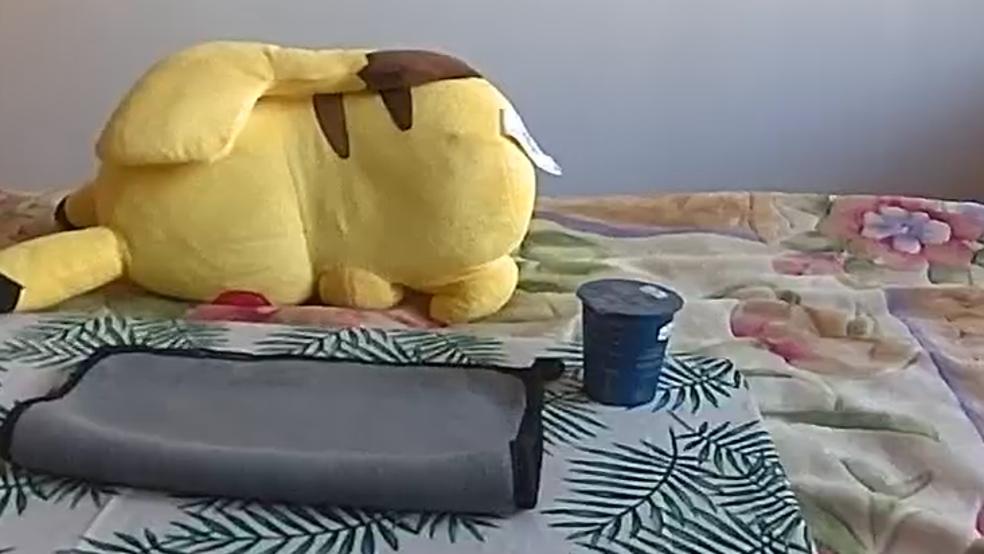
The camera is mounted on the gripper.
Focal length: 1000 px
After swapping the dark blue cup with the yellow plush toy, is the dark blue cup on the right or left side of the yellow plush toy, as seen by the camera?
left
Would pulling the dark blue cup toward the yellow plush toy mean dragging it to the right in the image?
no
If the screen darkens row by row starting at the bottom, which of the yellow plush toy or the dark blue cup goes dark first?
the dark blue cup
